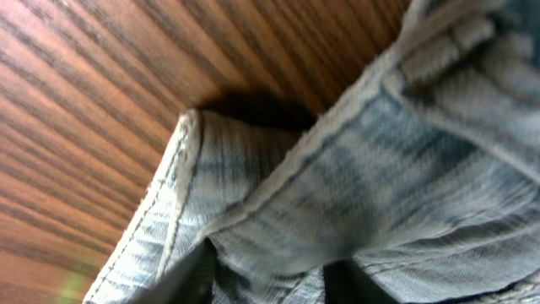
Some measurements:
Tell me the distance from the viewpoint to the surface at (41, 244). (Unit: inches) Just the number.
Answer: 3.9
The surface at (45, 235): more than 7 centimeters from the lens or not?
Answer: Yes
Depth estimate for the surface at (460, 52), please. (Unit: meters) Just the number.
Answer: 0.053
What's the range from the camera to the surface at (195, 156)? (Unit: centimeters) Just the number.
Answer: 6.6
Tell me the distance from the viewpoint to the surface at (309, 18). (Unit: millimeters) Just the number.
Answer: 56
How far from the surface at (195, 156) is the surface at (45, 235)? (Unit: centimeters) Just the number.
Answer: 7.3
